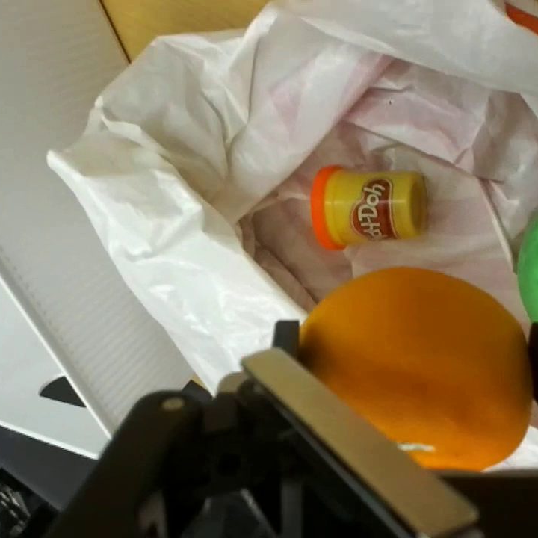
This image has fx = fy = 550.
the Play-Doh tub physical width = 0.038m
farther object (the Play-Doh tub | the orange) = the Play-Doh tub
the white plastic bag distance from lens = 0.243m
the Play-Doh tub actual length = 0.065m
